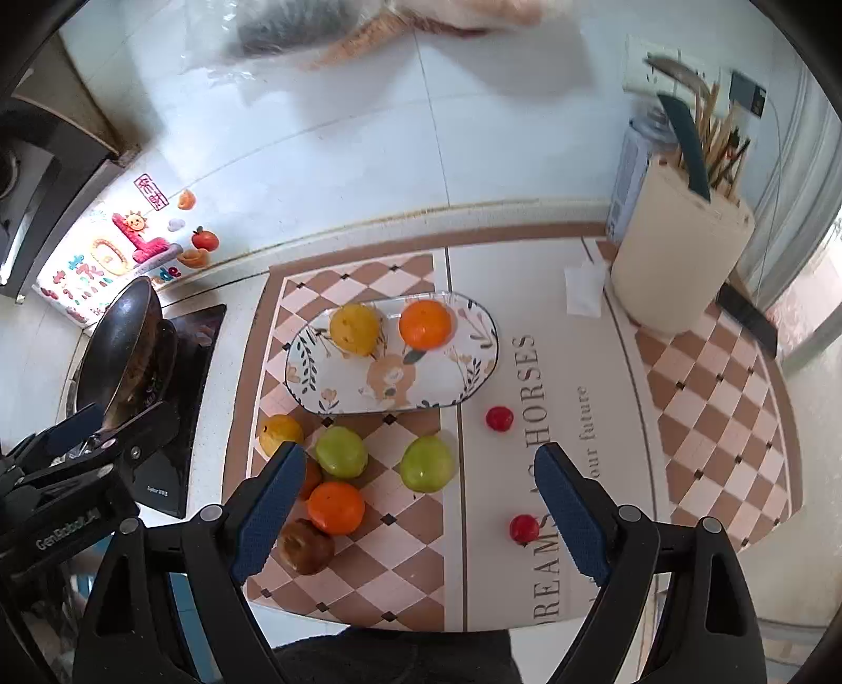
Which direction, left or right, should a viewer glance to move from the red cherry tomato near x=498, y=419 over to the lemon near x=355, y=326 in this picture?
left
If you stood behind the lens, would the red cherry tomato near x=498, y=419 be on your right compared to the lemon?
yes
